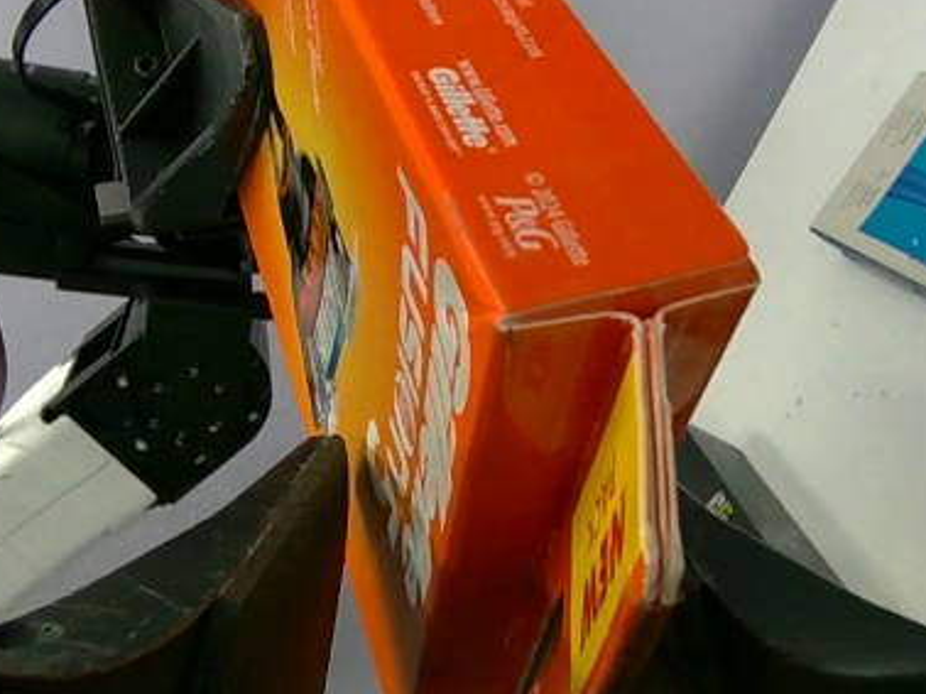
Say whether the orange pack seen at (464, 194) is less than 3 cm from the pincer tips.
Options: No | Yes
No
